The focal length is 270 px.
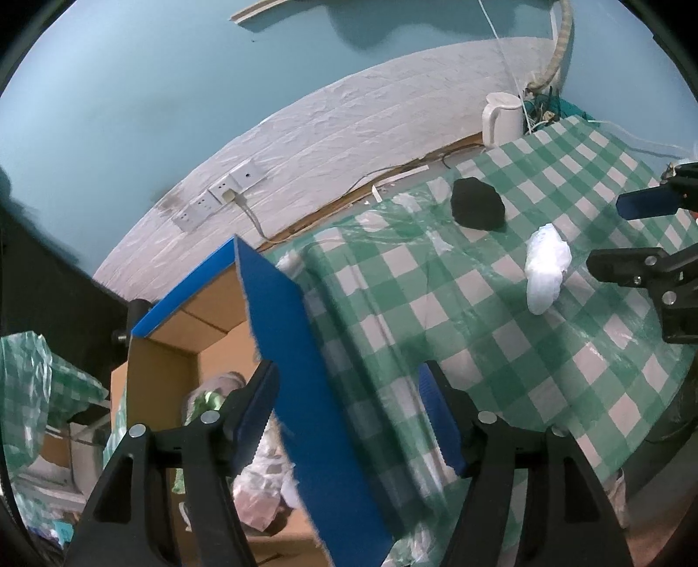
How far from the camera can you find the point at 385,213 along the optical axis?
0.316m

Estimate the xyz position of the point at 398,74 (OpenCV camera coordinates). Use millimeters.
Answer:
(150, -641, 578)

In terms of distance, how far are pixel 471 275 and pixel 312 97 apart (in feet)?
2.144

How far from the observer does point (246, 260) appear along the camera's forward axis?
225 mm

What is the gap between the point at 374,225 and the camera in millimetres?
316

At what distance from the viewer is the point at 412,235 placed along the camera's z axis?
0.301 meters

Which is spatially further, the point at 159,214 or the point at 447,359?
the point at 159,214

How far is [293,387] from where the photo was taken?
0.174 m

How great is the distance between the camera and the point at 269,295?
22.9 centimetres

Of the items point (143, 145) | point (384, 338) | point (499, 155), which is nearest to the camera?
point (384, 338)

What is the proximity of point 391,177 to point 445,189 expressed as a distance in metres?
0.633

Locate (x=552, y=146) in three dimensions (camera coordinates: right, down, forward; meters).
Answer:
(0.327, -0.235, 0.283)

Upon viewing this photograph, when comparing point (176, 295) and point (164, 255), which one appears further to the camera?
point (164, 255)

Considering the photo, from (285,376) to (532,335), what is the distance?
22.5 centimetres

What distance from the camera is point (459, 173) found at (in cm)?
30.9

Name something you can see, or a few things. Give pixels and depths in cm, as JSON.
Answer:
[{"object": "box", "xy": [306, 371], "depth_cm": 21.0}]

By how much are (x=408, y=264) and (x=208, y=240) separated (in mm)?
809

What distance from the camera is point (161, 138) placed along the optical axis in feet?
1.676
